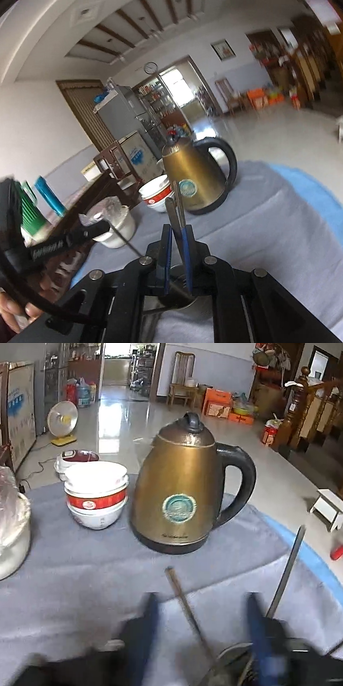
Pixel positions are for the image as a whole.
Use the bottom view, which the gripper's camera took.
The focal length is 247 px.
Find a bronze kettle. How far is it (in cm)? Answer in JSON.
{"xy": [185, 490], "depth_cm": 37.6}
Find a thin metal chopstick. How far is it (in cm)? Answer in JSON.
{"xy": [187, 610], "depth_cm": 36.6}
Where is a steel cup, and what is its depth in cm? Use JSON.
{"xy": [215, 682], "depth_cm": 20.0}
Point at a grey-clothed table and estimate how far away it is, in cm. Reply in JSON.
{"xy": [41, 594], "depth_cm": 32.2}
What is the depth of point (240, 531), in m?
0.54
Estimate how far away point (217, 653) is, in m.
0.32
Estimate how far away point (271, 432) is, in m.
3.04
